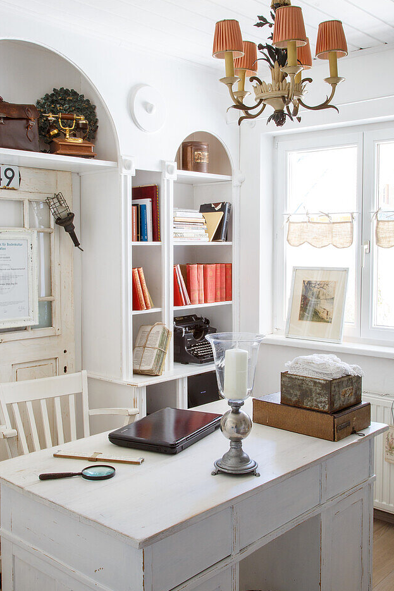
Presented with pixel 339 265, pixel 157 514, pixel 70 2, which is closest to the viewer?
pixel 157 514

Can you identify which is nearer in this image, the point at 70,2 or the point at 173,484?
the point at 173,484

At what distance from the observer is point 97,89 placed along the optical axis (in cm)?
306

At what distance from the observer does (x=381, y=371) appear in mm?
3355

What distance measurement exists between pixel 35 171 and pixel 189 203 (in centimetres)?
131

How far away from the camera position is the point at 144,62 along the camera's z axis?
330cm

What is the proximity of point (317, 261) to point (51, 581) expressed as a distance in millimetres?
2607

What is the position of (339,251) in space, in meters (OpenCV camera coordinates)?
(0.90, -0.28, 3.64)

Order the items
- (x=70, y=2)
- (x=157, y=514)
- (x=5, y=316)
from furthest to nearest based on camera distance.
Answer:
(x=5, y=316)
(x=70, y=2)
(x=157, y=514)

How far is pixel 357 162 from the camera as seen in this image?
138 inches

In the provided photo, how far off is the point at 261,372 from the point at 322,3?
2.28m

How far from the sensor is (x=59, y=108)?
300 cm

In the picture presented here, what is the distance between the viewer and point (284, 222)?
12.8 ft

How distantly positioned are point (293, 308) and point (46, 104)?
194cm

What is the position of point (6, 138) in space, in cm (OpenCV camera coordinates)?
(-91, -75, 276)

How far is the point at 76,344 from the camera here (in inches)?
137

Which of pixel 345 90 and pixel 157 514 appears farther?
pixel 345 90

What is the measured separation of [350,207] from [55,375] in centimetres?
205

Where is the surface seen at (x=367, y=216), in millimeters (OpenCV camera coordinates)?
(1027, -477, 3476)

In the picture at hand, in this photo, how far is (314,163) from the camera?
3.76 meters

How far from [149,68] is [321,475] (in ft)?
8.01

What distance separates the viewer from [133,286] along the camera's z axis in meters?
3.33

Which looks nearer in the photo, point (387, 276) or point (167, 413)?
point (167, 413)
